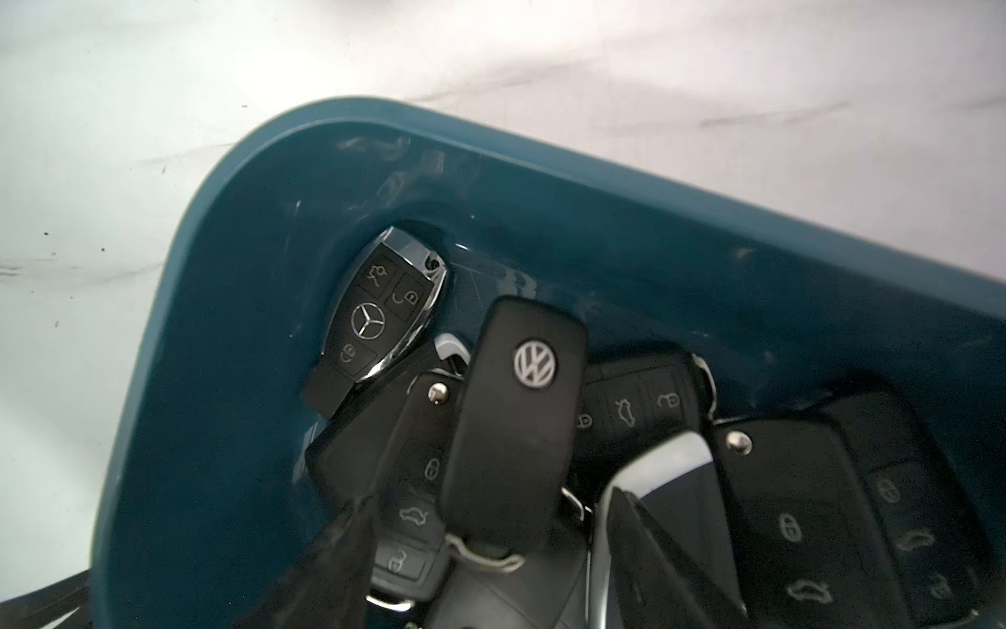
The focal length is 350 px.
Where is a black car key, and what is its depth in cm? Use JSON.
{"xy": [389, 297], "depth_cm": 12.7}
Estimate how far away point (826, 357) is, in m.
0.11
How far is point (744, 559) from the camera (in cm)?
9.6
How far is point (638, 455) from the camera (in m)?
0.10
